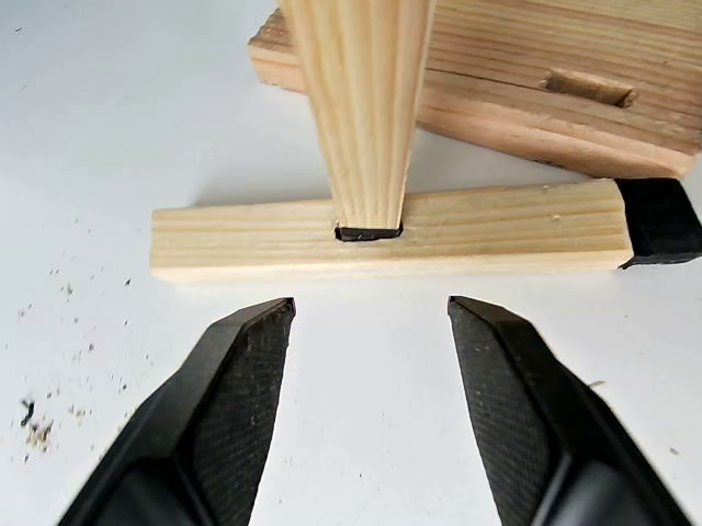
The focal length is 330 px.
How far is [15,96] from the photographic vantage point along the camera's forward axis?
0.843 ft

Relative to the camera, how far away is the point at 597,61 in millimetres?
161

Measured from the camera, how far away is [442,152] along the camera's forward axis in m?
0.185

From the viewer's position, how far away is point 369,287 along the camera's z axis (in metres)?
0.159

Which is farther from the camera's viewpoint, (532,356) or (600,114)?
(600,114)

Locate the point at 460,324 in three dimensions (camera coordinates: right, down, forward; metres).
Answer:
(0.027, 0.011, 0.092)

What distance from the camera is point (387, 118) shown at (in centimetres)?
8.8

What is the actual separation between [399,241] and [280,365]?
0.260ft

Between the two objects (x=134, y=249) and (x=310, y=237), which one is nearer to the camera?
(x=310, y=237)

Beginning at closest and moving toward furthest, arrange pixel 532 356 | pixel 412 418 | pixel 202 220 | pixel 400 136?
pixel 532 356, pixel 400 136, pixel 412 418, pixel 202 220

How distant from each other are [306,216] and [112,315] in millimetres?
116

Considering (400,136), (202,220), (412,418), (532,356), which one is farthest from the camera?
(202,220)

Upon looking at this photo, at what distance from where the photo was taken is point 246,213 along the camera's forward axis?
0.529ft

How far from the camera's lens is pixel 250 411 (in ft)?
0.232

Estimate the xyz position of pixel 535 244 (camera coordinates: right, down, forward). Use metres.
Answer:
(0.071, -0.016, 0.138)

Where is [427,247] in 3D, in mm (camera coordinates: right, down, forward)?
(28, -16, 144)

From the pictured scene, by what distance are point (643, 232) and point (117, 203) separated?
10.68 inches

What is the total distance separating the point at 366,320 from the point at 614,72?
166 mm

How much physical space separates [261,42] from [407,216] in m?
0.152

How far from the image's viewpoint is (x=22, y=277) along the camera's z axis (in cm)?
19.0

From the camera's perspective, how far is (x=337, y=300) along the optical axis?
6.28 inches

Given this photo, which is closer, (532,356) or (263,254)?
(532,356)

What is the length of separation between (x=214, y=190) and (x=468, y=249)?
147 millimetres
